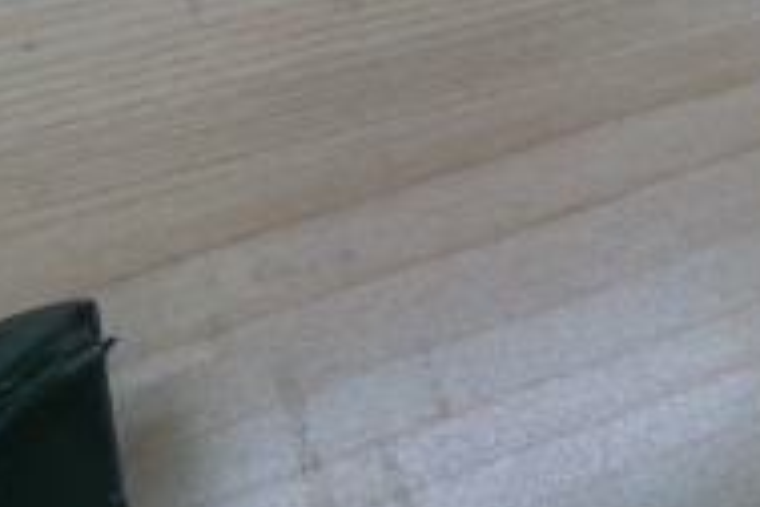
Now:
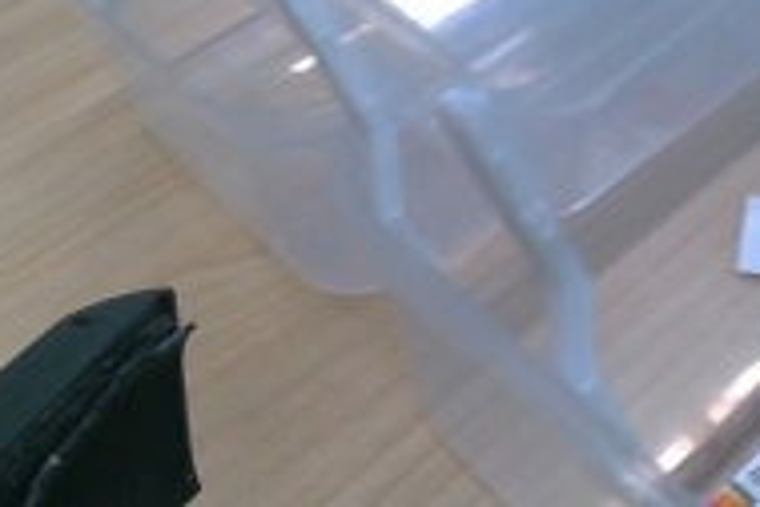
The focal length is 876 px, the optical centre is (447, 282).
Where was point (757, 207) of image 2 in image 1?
out of view
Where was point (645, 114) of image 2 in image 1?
out of view
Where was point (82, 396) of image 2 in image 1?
on the gripper
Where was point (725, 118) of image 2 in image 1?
out of view
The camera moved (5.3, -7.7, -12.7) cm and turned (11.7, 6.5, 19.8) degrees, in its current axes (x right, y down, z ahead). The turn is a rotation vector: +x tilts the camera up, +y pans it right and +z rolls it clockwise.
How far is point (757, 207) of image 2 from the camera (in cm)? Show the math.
Match in image 1: out of view, so can't triangulate
Depth by eye ≈ 30.3 cm
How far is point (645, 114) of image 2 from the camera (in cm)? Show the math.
Match in image 1: out of view, so can't triangulate
Depth by eye ≈ 33.7 cm
